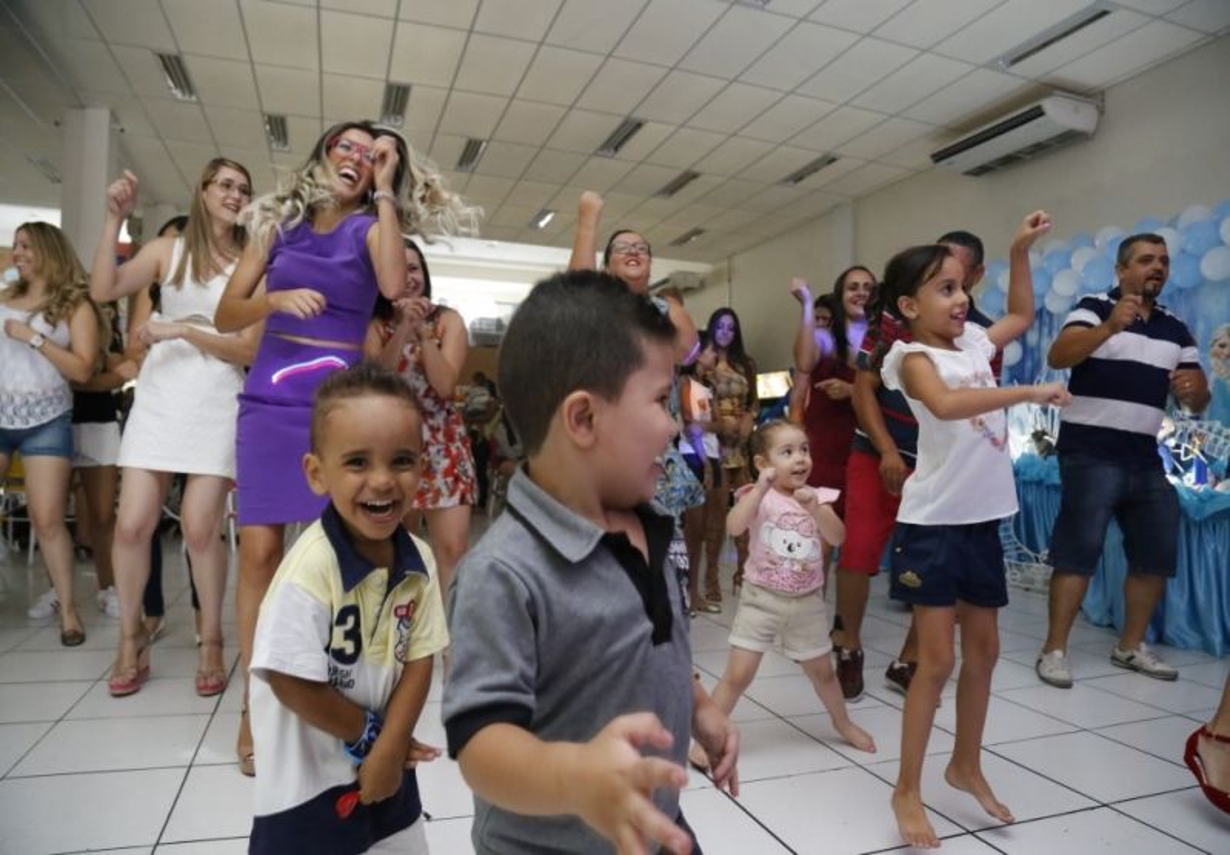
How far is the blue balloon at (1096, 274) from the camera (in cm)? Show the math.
Opposite edges: (1098, 256), (1098, 292)
Real size ≈ 20.8 cm
Apparent size = 292 − 256 = 36 px
Focal length ≈ 750 px
Depth = focal length × real size ÷ apparent size = 750 × 20.8 ÷ 36 = 433.3 cm
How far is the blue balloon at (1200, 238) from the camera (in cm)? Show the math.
Opposite edges: (1181, 238), (1220, 238)
Real size ≈ 20.7 cm
Apparent size = 1220 − 1181 = 39 px
Depth = focal length × real size ÷ apparent size = 750 × 20.7 ÷ 39 = 398.1 cm
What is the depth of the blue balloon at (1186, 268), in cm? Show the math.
Opposite edges: (1184, 252), (1184, 289)
Real size ≈ 20.1 cm
Apparent size = 289 − 252 = 37 px
Depth = focal length × real size ÷ apparent size = 750 × 20.1 ÷ 37 = 407.4 cm
